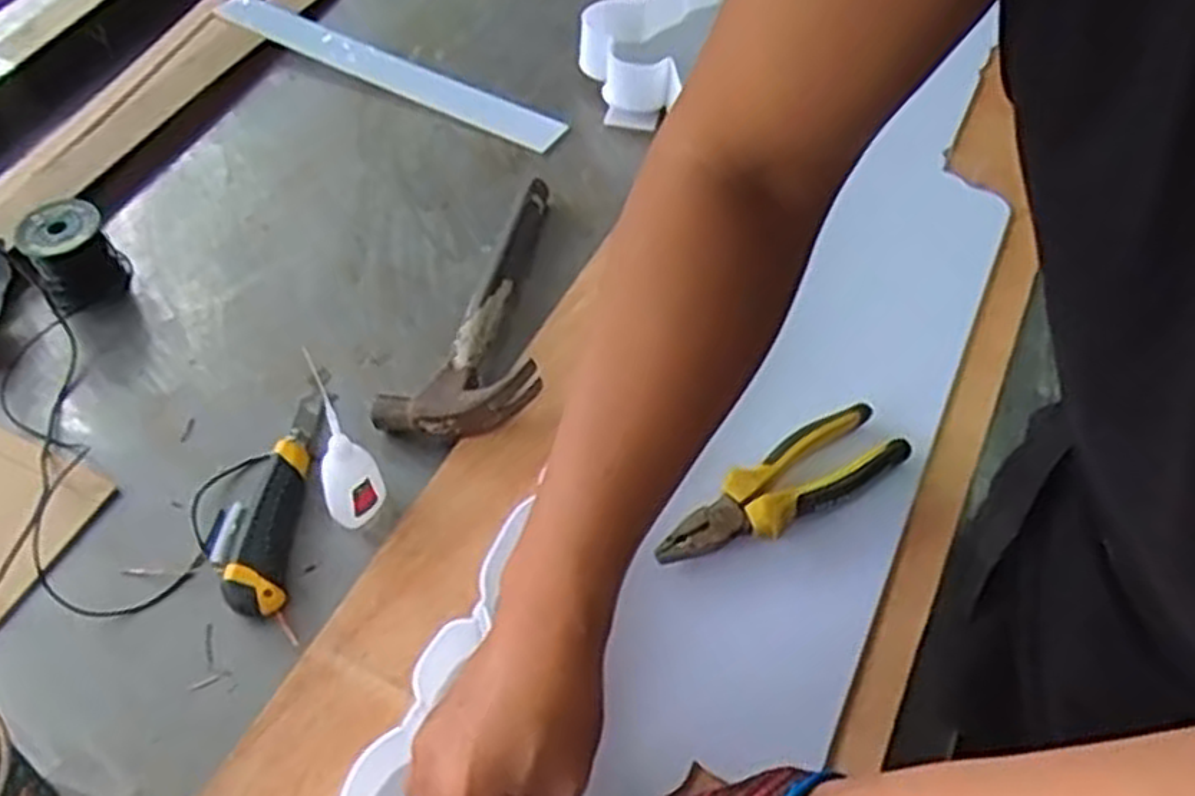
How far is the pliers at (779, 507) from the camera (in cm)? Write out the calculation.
Opposite edges: (661, 541), (872, 416)
Actual size across the view ~ 16.4 cm
Size in the image = sqrt((872 - 661)**2 + (541 - 416)**2) = 245 px
Focal length ~ 960 px
Distance from the camera = focal length * actual size / size in the image = 960 * 16.4 / 245 = 64.3 cm
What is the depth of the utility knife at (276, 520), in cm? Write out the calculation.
Opposite edges: (304, 397), (262, 620)
Actual size across the view ~ 16.4 cm
Size in the image = sqrt((304 - 262)**2 + (620 - 397)**2) = 227 px
Distance from the camera = focal length * actual size / size in the image = 960 * 16.4 / 227 = 69.4 cm
